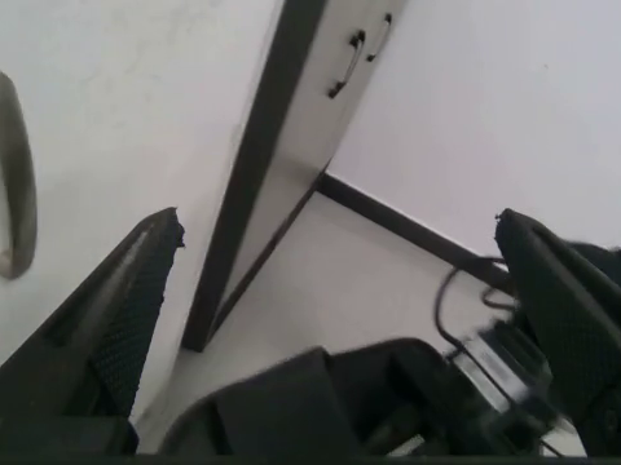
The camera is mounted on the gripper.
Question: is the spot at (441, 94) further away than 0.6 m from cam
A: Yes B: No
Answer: A

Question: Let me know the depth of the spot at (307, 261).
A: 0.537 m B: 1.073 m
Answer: B

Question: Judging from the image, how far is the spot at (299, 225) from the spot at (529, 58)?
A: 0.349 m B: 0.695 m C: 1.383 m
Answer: B

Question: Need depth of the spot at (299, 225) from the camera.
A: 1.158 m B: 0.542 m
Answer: A

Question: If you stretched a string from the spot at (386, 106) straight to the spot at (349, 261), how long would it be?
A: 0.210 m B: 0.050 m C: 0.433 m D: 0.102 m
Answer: C

